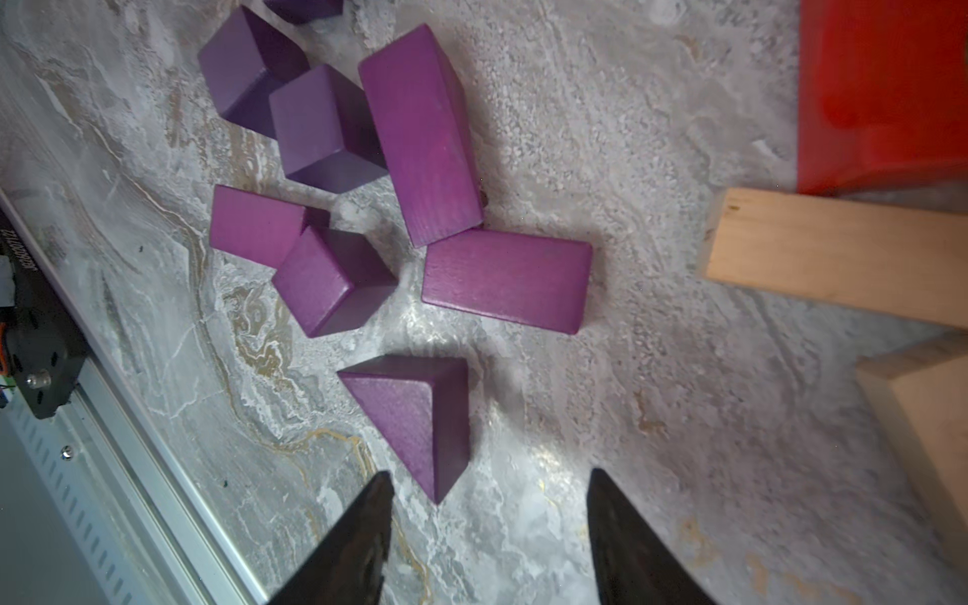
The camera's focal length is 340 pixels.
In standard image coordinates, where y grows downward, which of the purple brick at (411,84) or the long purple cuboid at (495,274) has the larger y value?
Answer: the long purple cuboid
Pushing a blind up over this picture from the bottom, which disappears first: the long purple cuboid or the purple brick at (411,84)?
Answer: the long purple cuboid
